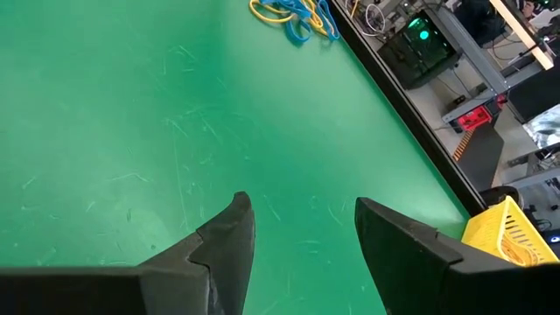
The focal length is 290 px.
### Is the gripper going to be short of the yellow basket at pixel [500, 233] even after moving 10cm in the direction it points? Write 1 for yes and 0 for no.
1

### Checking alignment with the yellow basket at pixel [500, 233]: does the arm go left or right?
It's right for the yellow basket at pixel [500, 233].

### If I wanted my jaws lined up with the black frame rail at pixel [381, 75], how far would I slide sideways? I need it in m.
0.13m to the right, more or less.

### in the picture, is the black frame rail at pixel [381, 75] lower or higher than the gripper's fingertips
In the picture, the black frame rail at pixel [381, 75] appears higher than the gripper's fingertips.

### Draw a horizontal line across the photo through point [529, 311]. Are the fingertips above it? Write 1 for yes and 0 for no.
1.

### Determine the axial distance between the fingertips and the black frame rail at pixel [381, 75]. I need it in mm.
330mm in the pointing direction.

